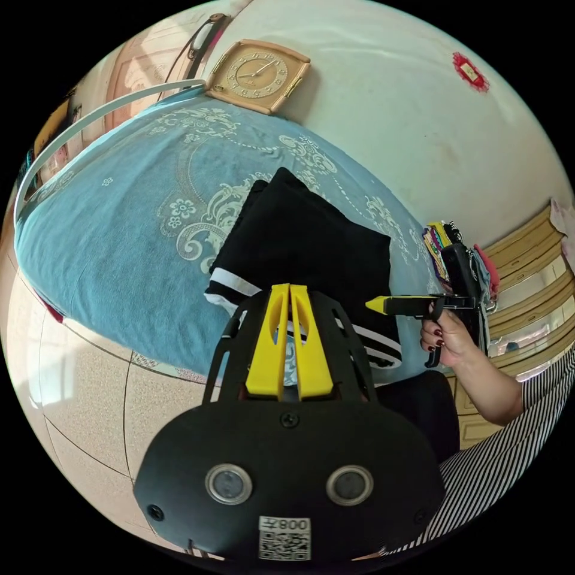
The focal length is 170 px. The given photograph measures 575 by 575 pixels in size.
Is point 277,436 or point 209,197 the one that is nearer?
point 277,436

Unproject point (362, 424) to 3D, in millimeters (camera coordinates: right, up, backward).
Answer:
(25, -45, -44)

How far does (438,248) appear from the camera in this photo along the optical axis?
91.2 cm

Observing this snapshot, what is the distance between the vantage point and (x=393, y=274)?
1.752 feet

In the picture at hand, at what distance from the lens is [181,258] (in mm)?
227

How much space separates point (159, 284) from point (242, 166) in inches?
14.64

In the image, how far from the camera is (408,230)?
0.87 m

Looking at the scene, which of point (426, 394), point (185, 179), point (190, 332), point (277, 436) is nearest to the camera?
point (277, 436)

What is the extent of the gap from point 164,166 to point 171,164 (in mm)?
19

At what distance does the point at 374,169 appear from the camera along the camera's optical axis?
87.8 centimetres

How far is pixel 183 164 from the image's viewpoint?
0.913 feet

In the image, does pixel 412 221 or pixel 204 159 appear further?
pixel 412 221

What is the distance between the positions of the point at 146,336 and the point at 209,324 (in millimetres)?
93

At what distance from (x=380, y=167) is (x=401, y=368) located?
3.953ft

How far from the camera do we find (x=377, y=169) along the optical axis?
873 millimetres

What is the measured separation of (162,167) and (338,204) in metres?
0.52

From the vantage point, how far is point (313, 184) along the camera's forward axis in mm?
484

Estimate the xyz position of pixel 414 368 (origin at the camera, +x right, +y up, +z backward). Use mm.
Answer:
(420, -254, -442)

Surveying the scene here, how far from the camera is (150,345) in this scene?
0.574 feet

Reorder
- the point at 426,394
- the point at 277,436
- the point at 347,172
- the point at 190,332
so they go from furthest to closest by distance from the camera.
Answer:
the point at 347,172 > the point at 426,394 > the point at 190,332 > the point at 277,436

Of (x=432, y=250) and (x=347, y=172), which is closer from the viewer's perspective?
(x=347, y=172)

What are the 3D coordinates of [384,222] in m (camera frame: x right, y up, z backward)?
(0.447, 0.332, -0.678)

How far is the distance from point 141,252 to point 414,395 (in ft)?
2.73
